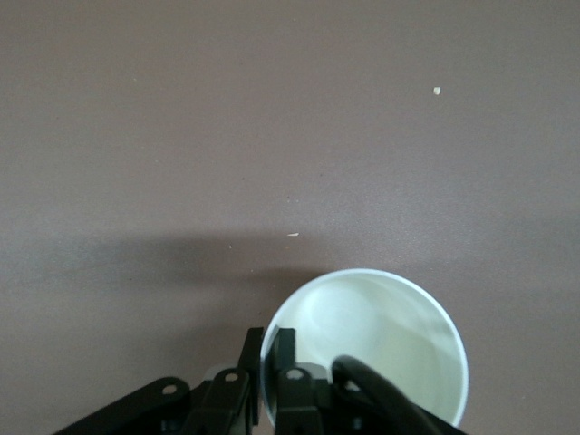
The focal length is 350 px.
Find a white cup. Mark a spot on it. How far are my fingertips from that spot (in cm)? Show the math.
Where the fingertips would meet: pixel (269, 346), depth ≈ 16.4 cm
White cup: pixel (367, 314), depth ≈ 19.7 cm
Forward = object depth - fingertip depth = 19.7 - 16.4 = 3.3 cm
Right of the fingertips ≈ 5.3 cm
Down from the fingertips ≈ -0.6 cm
Straight-line distance = √(forward² + right² + down²) = √(3.3² + 5.3² + (-0.6)²) = 6.3 cm
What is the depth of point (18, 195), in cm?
21.9
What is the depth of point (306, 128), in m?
0.216
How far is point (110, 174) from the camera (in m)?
0.218
